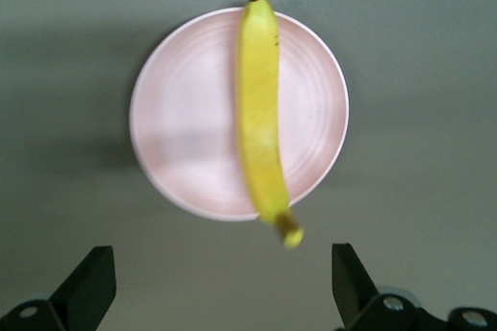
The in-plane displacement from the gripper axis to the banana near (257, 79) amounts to 2.1 centimeters to the right and 7.3 centimeters up.
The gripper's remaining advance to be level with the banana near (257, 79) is 17.3 centimeters.
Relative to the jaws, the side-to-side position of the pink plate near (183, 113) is 4.6 centimeters to the left.
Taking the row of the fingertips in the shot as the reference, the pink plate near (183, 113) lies above it.
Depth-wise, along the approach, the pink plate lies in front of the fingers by 17.7 centimeters.
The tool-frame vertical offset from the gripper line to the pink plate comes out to 4.3 centimeters up.
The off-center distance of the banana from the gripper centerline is 2.1 centimeters to the right.
